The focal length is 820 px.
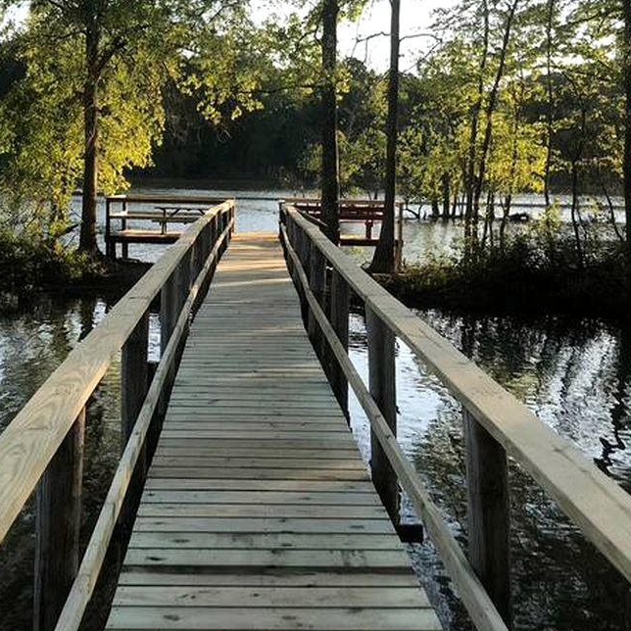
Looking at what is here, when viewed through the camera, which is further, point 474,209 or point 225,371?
point 474,209

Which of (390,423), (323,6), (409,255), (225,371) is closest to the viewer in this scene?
(390,423)

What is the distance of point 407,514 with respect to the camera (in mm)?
6328

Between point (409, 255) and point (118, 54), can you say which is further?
point (409, 255)

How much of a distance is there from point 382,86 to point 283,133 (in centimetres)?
5606

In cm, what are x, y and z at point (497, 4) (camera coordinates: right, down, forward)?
(425, -729, 1910)

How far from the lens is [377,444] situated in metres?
4.81

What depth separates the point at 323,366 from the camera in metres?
7.10

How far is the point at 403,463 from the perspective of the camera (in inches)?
124

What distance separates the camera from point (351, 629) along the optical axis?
8.83 feet

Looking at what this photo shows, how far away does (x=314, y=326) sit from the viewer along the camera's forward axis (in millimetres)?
7917

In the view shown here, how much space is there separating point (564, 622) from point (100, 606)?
283cm

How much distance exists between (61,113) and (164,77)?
2736 millimetres

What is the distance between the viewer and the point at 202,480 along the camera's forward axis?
13.4 ft

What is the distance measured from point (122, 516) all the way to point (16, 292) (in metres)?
13.3

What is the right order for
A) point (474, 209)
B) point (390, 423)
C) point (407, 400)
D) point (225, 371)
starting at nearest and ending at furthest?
point (390, 423) → point (225, 371) → point (407, 400) → point (474, 209)

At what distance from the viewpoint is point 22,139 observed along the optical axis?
19.7 meters

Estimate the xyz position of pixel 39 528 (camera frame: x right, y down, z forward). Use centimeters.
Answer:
(-81, 63, 240)

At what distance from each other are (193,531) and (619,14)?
54.5ft

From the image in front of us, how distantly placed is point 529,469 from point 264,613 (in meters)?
1.26

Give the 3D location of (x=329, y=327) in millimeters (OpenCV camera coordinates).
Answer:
(96, 83, 5667)

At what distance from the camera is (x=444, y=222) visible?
43.9 m

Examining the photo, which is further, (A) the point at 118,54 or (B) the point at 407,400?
(A) the point at 118,54
